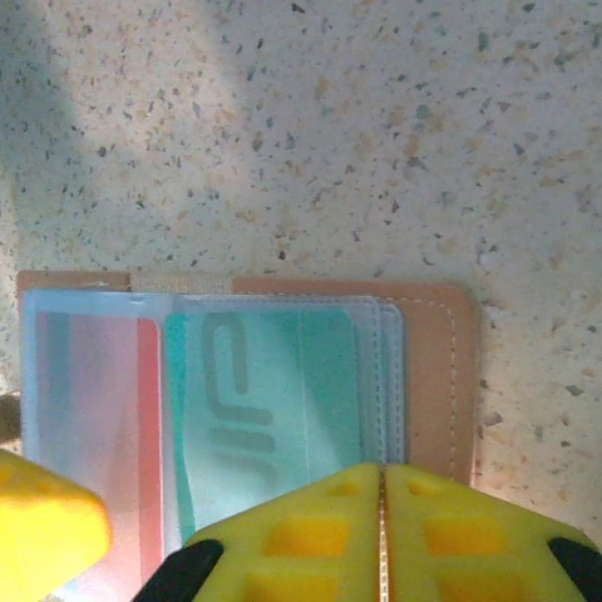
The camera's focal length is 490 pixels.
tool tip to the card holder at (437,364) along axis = 1.1 cm.
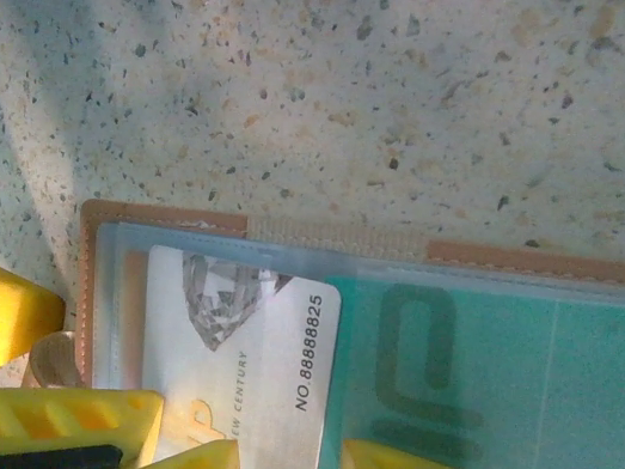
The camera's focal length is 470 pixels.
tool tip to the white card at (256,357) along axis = 1.8 cm.
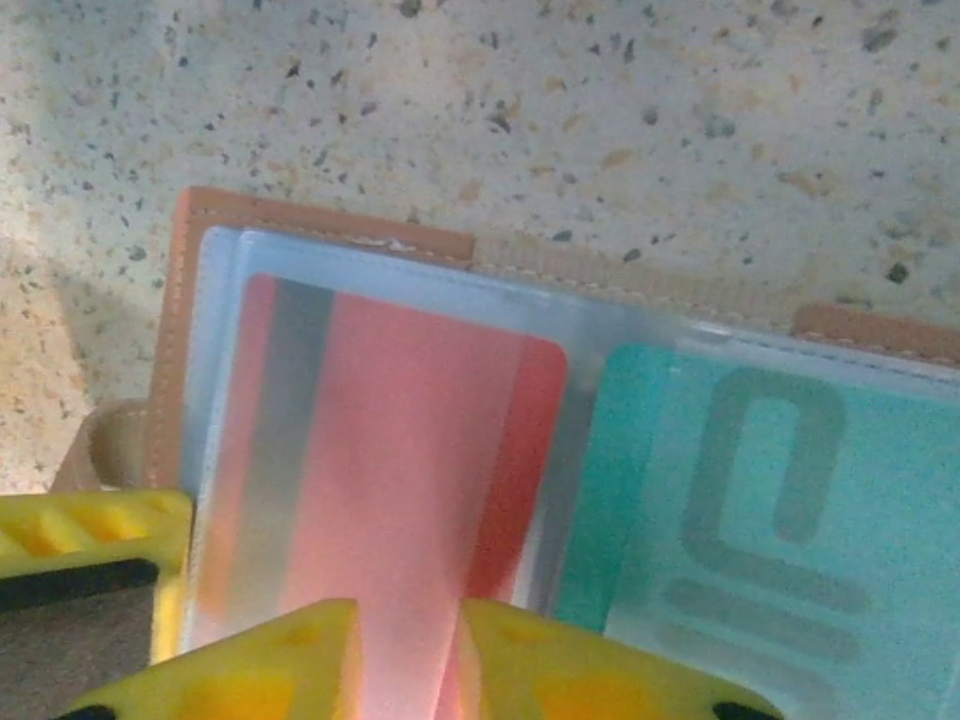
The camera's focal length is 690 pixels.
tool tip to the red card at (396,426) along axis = 2.0 cm.
